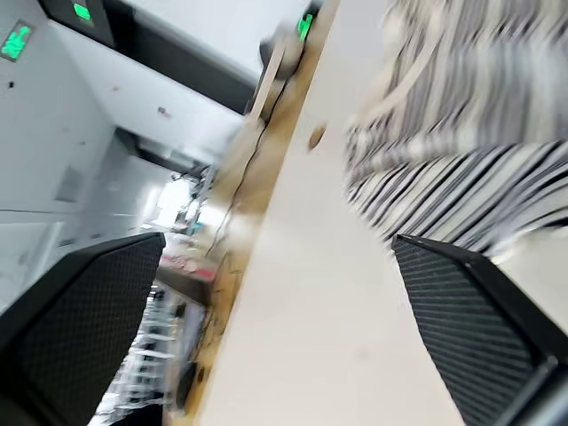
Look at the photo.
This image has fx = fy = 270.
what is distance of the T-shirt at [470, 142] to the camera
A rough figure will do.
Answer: Approximately 155 mm
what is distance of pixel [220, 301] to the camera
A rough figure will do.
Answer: Approximately 570 mm
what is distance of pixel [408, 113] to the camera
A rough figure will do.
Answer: Approximately 215 mm
